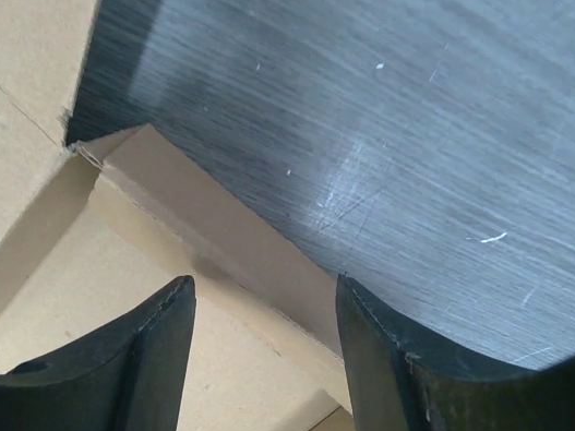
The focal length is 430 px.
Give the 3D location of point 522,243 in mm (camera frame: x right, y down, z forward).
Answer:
(117, 14, 218)

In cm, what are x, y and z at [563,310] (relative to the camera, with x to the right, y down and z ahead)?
(15.0, 5.2, 23.6)

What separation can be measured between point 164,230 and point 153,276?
0.241 feet

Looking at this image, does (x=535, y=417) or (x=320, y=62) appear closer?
(x=535, y=417)

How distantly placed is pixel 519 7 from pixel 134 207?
168 mm

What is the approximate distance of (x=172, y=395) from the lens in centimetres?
11.2

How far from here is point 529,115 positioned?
193 millimetres

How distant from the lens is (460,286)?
0.225 m

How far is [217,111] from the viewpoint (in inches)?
7.17

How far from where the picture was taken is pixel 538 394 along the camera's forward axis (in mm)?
42

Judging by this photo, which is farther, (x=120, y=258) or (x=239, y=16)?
(x=120, y=258)

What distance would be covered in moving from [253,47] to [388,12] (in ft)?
0.181

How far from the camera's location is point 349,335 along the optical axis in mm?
122

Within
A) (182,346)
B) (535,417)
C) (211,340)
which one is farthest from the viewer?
(211,340)

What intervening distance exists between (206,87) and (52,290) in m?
0.127

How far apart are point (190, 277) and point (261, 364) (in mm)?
114

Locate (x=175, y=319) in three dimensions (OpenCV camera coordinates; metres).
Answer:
(-0.031, 0.028, 0.115)

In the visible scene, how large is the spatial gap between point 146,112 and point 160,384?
0.119m

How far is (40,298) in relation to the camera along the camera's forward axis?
208 millimetres

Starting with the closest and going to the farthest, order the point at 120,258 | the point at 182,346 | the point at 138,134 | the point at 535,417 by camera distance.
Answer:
1. the point at 535,417
2. the point at 182,346
3. the point at 138,134
4. the point at 120,258

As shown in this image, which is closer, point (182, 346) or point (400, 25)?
point (182, 346)

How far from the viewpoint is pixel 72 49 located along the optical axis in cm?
16.8

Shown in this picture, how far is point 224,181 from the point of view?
0.194 metres
